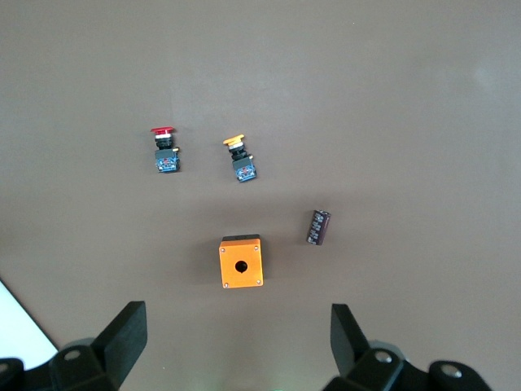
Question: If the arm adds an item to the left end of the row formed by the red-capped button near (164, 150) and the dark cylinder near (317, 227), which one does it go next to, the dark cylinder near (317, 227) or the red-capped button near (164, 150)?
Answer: the red-capped button

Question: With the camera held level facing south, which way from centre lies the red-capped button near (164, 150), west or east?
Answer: east

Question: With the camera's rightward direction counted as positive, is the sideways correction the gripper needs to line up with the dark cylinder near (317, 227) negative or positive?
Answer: positive

